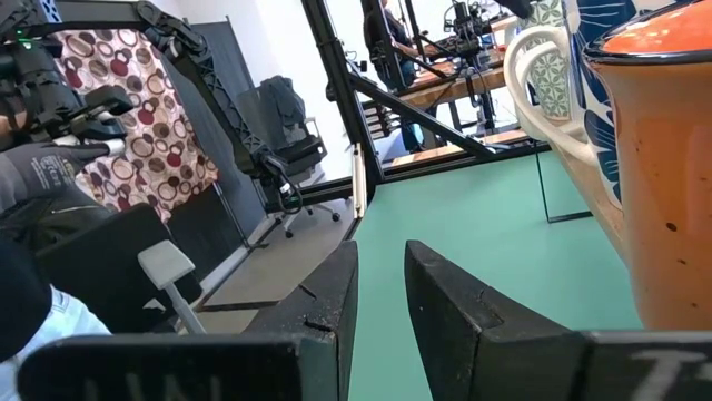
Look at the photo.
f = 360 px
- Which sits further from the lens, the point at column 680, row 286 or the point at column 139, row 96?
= point at column 139, row 96
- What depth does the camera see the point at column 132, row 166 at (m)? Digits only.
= 1.79
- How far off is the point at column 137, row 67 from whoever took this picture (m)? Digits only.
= 1.86
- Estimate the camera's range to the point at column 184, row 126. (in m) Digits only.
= 2.03
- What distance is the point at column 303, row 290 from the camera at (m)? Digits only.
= 0.07
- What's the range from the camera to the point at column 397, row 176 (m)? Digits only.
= 0.73
